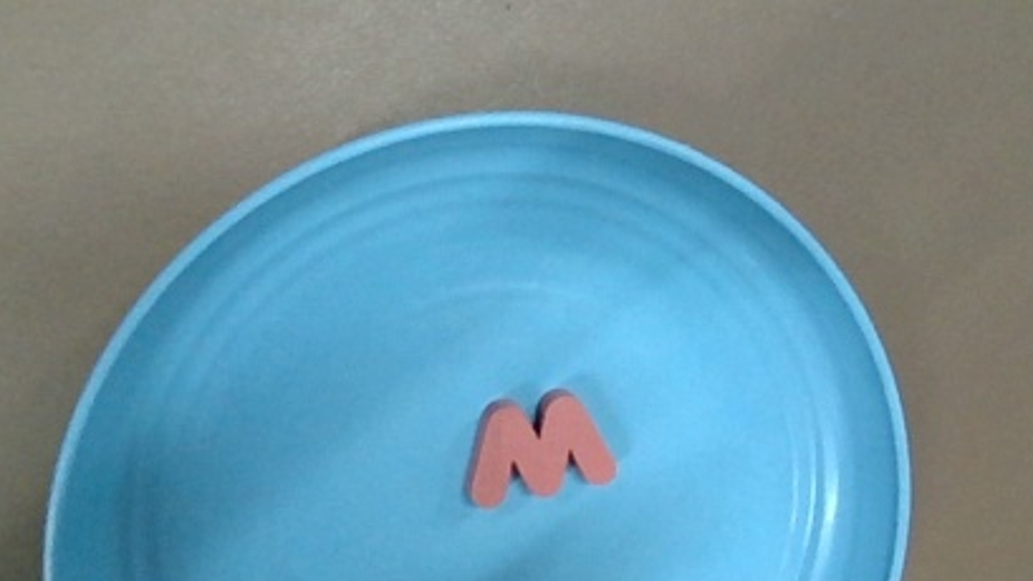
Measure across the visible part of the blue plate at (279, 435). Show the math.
Real span ~ 19.3 cm
Edge pixels: (49, 501), (907, 501)
Span in the image = 907 - 49 = 858 px
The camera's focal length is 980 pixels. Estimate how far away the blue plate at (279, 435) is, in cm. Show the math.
Distance = focal length * real span / span in the image = 980 * 19.3 / 858 = 22.0 cm
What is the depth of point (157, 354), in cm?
20.2
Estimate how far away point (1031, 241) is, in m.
0.27
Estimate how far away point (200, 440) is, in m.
0.22
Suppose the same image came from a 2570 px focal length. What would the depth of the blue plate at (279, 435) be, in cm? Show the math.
Distance = focal length * real span / span in the image = 2570 * 19.3 / 858 = 57.8 cm
